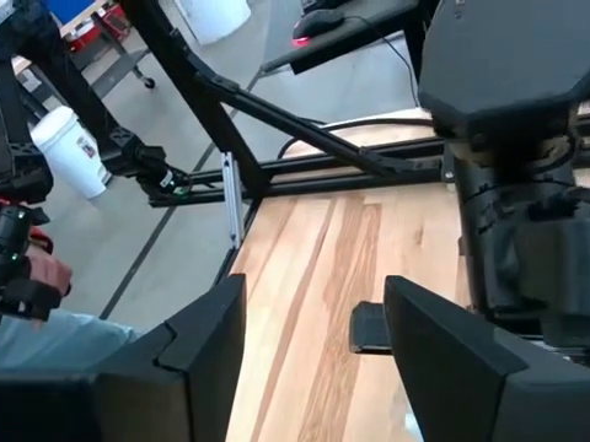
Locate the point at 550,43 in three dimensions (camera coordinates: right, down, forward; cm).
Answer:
(8.9, -6.2, 14.2)

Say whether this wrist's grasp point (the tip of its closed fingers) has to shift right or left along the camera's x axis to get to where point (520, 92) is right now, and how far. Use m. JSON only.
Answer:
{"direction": "right", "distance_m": 0.073}

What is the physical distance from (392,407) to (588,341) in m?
0.24

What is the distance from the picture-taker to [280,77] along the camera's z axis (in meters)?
3.09

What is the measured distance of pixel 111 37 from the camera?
142.86 inches

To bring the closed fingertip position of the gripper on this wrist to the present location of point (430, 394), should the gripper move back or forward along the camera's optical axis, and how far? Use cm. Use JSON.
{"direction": "back", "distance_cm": 2.9}

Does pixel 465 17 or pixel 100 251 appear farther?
pixel 100 251

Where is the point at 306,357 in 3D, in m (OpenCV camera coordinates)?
(0.013, 0.156, 0.452)

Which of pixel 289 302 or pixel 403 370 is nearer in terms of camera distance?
pixel 403 370

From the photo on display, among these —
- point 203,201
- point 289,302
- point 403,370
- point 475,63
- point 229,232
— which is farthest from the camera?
point 203,201

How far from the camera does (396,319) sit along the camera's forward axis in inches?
3.79

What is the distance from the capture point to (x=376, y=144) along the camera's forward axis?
2.085ft

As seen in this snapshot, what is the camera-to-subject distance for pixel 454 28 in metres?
0.16

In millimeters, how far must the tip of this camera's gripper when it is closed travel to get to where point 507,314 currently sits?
116

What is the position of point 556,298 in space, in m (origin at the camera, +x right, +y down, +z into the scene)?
(0.097, 0.029, 0.151)

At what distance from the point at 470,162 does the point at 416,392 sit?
0.520 ft

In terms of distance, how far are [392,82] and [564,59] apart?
2.37m

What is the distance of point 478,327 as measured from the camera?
75 millimetres

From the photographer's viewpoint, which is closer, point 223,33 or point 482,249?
point 482,249

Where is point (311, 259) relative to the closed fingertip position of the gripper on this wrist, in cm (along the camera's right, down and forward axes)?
(1.6, 3.4, 44.2)

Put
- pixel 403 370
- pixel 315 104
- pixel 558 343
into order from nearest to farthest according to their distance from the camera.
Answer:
pixel 403 370 → pixel 558 343 → pixel 315 104

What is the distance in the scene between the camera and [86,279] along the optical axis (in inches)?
87.08

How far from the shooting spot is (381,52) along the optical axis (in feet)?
8.70

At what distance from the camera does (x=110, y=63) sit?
12.028 feet

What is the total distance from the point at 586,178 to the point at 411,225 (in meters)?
0.20
